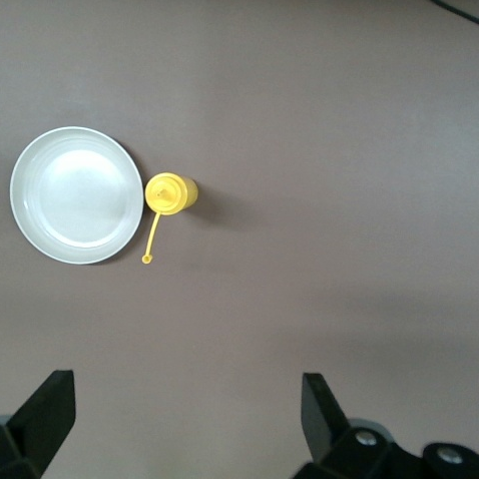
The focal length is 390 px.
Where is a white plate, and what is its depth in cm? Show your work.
Pixel: (75, 185)
Edges: (76, 127), (76, 263)
Size in pixels = 263 − 127 = 136 px
Physical size ≈ 19.6 cm
Depth = focal length × physical size ÷ size in pixels = 390 × 19.6 ÷ 136 = 56.2 cm
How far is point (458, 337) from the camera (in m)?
0.577
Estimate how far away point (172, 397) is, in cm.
62.0
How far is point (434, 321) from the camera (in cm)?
57.6
